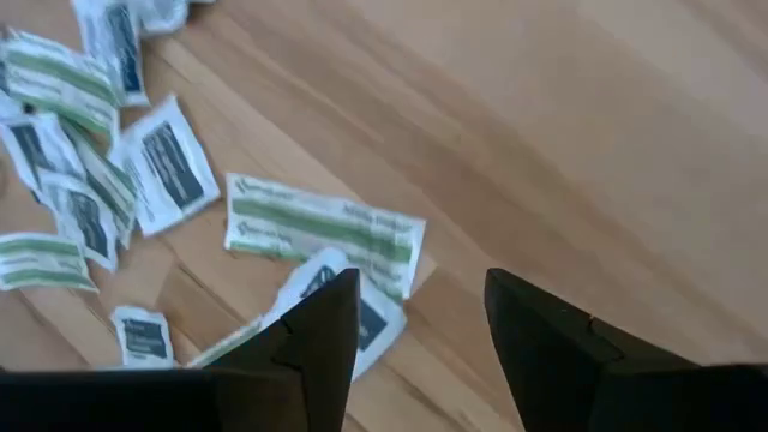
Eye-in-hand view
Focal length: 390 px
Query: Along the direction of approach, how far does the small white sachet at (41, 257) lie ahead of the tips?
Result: Around 4.7 inches to go.
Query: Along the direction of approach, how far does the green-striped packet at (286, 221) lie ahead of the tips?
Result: Around 2.1 inches to go.
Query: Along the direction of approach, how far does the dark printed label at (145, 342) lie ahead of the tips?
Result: Around 3.4 inches to go.
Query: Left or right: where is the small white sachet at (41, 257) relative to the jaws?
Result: Left, no doubt.
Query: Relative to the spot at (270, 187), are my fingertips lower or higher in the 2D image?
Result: In the 2D image, the fingertips appear lower than the spot at (270, 187).
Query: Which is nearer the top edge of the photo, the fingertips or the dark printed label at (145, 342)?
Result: The fingertips are nearer the top of the photo than the dark printed label at (145, 342).
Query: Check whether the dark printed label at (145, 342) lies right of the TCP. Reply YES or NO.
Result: NO
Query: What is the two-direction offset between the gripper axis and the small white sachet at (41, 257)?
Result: Move the gripper 8.9 inches left and 2.1 inches down.
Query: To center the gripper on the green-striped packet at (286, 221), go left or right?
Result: Left!
